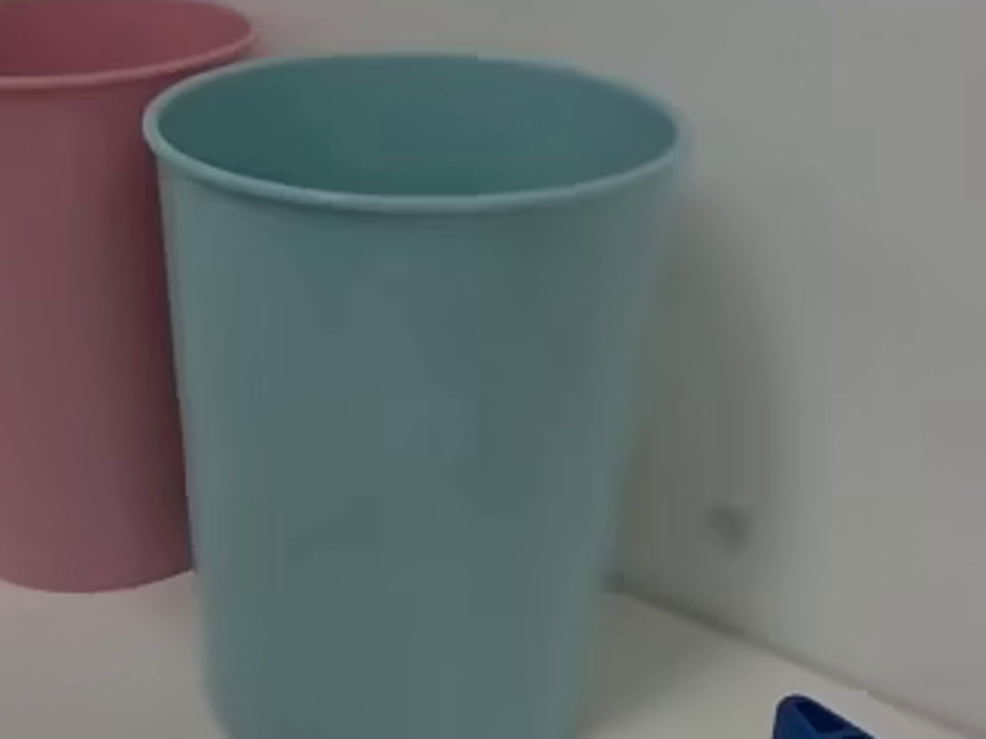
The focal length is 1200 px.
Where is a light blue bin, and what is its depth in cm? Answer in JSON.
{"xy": [406, 460], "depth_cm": 34.4}
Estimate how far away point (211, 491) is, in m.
0.39
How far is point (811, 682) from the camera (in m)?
0.47
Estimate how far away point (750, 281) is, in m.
0.43
